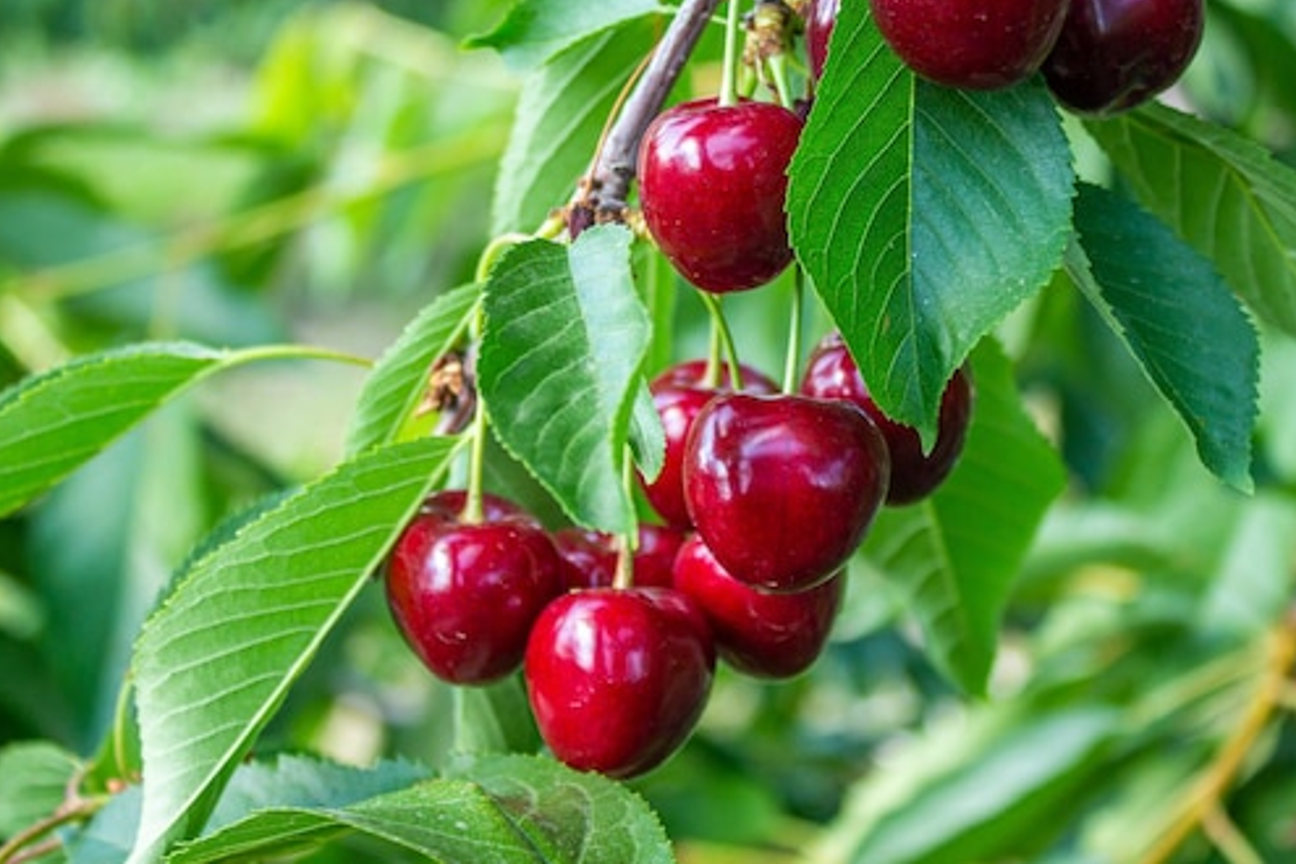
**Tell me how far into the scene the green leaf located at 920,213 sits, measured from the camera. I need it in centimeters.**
35.6 cm

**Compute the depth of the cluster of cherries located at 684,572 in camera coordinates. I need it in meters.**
0.390 m

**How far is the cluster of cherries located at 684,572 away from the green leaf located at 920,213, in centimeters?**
6.6 cm

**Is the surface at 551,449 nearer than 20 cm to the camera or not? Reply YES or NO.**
NO

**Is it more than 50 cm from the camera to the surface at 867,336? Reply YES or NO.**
NO

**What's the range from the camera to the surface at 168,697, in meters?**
0.363 m

